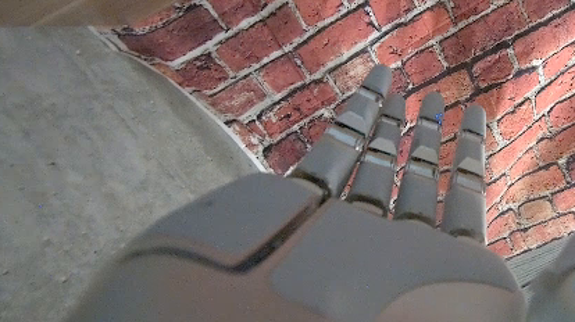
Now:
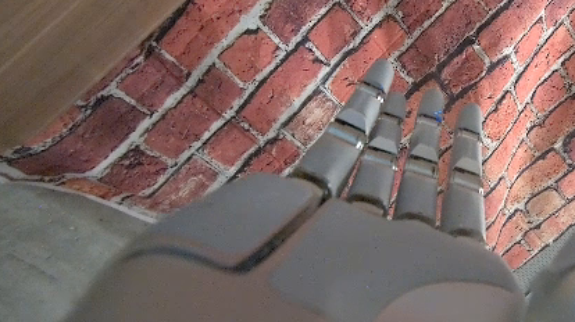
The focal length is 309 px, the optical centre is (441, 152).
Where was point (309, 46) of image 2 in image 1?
[367, 10]
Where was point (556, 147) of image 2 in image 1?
[559, 163]
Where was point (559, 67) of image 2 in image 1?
out of view
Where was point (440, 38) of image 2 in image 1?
[481, 34]
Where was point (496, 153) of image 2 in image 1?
[504, 150]
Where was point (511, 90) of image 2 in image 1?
[532, 99]
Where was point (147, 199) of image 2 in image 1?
[209, 97]
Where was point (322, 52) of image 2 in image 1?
[377, 18]
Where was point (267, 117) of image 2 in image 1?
[318, 60]
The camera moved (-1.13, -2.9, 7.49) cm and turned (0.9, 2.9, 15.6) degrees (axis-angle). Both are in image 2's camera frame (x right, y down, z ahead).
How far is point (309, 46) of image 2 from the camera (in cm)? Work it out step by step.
Match in image 1: (367, 10)
Lens distortion: small, but non-square pixels can throw off triangulation
Depth ≈ 56.7 cm
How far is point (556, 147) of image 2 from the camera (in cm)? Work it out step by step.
Match in image 1: (559, 163)
Lens distortion: small
With the camera's turn undone = (559, 163) rotated by (-0.9, -2.9, -15.6) degrees = (541, 138)
Disparity in x = 541 − 556 = -15 px
Pixels from centre = 541 − 441 = 100 px
Depth = (focal length × move right − pixels from centre × move ahead) / disparity = (309 × (-1.13) − 100 × 7.49) / (-15) = (-349.17 − 749) / (-15) = -1098.17 / (-15) = 73.2 cm
